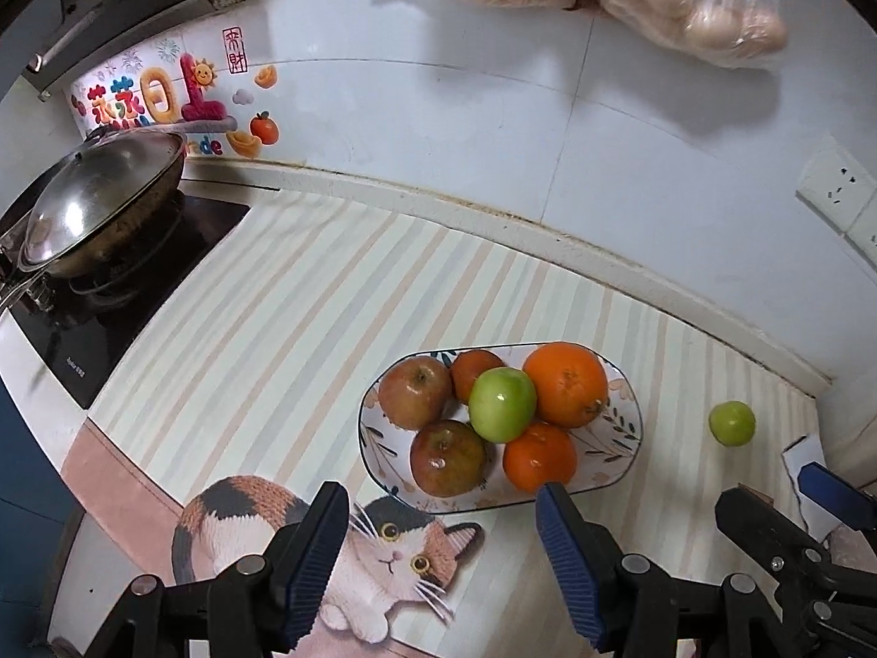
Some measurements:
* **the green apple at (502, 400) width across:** 5.3 cm
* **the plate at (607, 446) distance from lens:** 35.9 cm
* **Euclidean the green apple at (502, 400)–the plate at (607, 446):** 14.7 cm
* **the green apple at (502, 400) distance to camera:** 29.0 cm
